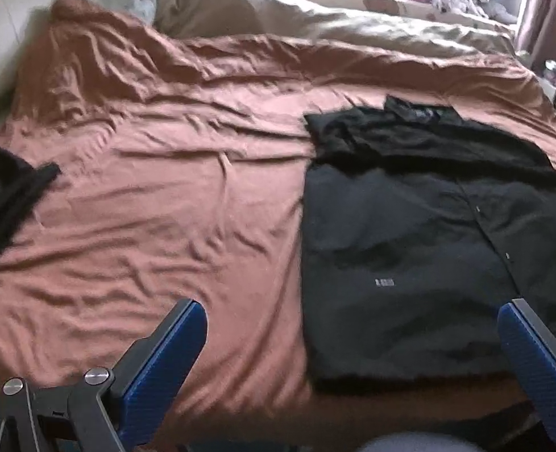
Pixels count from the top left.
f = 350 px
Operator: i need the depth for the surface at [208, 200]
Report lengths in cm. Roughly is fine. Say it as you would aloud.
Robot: Forty-six centimetres
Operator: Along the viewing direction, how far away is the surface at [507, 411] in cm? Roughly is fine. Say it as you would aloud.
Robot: Twenty-four centimetres
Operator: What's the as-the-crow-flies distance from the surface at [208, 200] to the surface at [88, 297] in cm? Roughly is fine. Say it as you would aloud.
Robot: Twenty centimetres
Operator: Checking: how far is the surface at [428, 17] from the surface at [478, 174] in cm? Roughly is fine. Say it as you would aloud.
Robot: One hundred forty centimetres
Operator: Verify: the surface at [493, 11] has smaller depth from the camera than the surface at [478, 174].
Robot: No
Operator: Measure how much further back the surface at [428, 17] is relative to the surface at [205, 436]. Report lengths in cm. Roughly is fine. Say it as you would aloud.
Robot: One hundred seventeen centimetres
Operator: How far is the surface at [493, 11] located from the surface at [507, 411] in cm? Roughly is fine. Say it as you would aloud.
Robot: Two hundred sixteen centimetres
